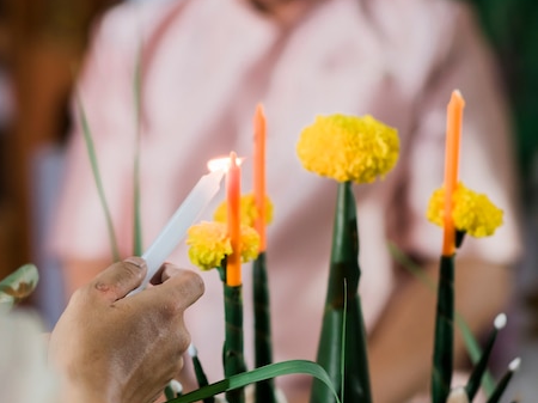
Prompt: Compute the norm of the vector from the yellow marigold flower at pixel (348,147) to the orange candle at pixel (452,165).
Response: 6.4 centimetres

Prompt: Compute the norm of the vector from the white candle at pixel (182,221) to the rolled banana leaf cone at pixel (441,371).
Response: 19.4 centimetres

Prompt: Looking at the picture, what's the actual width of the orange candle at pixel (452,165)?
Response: 0.7 centimetres

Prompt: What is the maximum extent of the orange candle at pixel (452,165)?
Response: 9.0 centimetres

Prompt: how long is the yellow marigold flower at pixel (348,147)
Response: 5.5 centimetres

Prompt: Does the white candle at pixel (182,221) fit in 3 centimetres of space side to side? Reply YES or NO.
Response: YES

